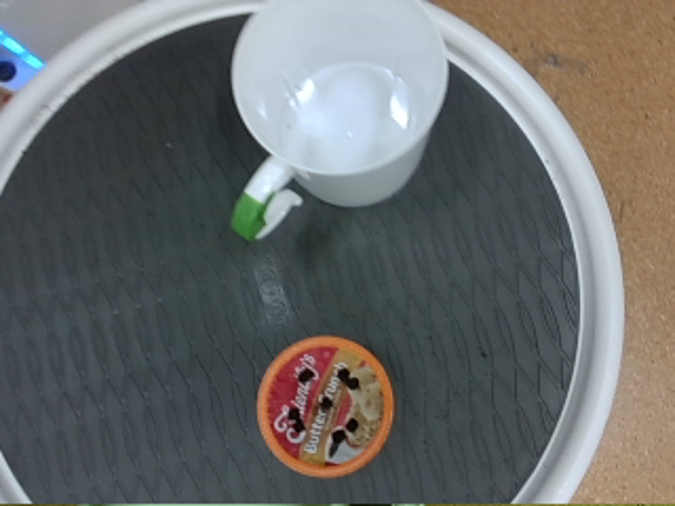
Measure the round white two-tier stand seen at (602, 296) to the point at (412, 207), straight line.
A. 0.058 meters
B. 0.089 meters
B
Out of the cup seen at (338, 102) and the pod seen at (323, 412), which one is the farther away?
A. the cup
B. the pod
A
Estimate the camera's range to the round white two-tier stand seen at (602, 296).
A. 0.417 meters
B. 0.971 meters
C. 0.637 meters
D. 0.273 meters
D
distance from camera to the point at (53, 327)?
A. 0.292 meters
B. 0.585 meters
A
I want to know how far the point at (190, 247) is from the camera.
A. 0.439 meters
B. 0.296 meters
B
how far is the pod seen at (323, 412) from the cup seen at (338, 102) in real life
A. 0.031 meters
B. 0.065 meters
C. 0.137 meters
C
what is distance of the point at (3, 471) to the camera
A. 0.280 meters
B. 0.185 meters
A
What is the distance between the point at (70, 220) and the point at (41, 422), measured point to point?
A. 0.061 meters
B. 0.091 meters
B
